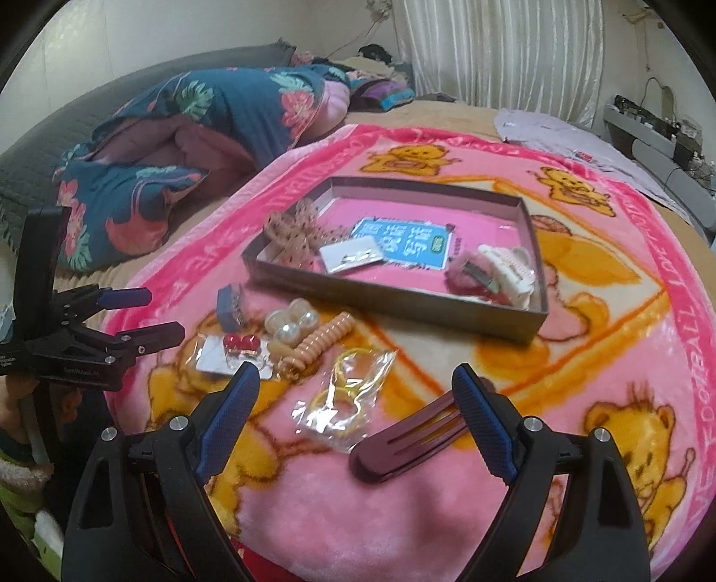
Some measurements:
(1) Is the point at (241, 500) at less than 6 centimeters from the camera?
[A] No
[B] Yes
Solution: A
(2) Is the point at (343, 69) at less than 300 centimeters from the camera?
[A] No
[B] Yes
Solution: B
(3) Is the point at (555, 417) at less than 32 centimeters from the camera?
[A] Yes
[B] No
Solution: A
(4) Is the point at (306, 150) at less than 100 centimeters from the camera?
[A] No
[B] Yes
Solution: B
